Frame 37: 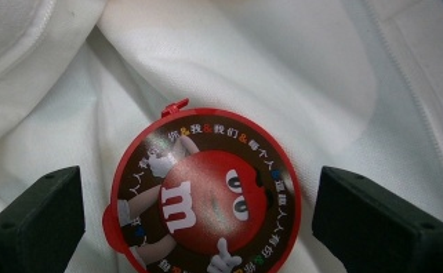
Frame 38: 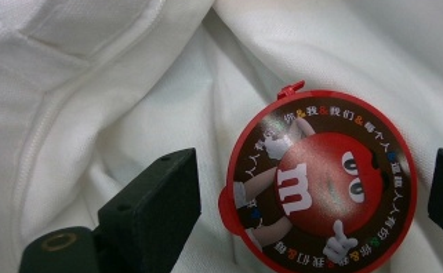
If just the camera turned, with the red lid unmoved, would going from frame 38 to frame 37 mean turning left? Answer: No.
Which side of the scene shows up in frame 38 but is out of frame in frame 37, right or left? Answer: Left.
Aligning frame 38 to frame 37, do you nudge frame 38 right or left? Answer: Left.
